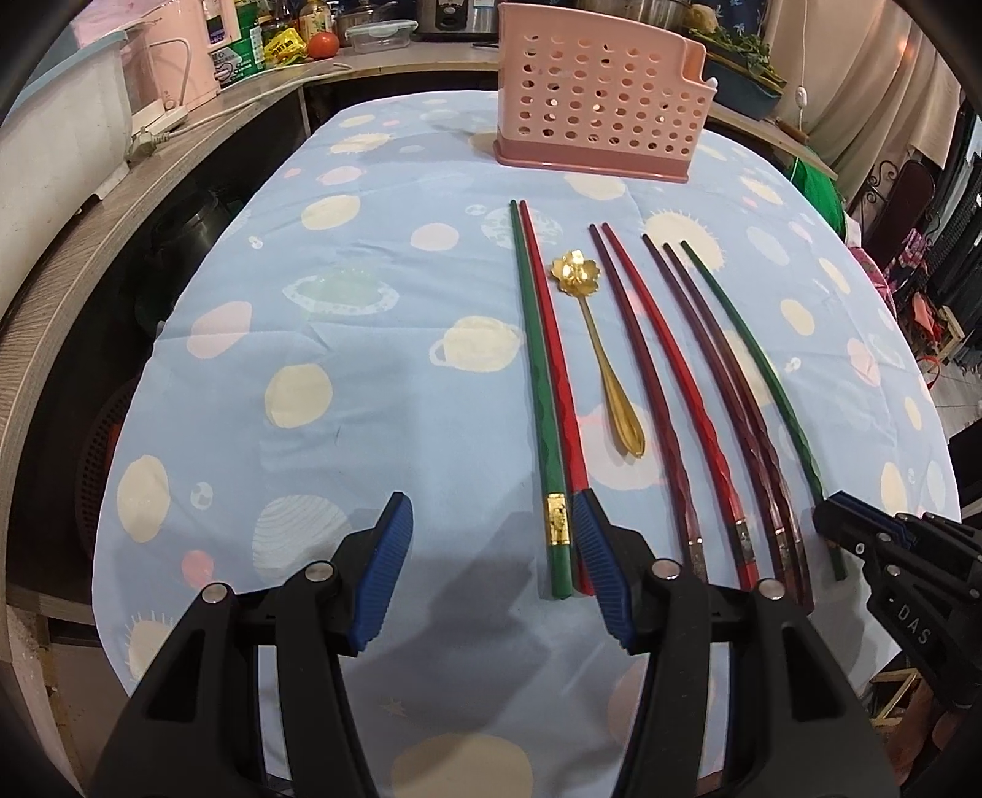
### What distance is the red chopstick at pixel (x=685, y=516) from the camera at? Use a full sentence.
Looking through the camera, the red chopstick at pixel (x=685, y=516) is about 5.3 inches away.

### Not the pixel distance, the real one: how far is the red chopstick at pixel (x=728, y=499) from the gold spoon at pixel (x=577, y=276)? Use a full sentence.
The 3D distance between the red chopstick at pixel (x=728, y=499) and the gold spoon at pixel (x=577, y=276) comes to 5.4 inches.

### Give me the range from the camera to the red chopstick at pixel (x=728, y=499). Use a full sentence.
The red chopstick at pixel (x=728, y=499) has a depth from the camera of 5.4 inches.

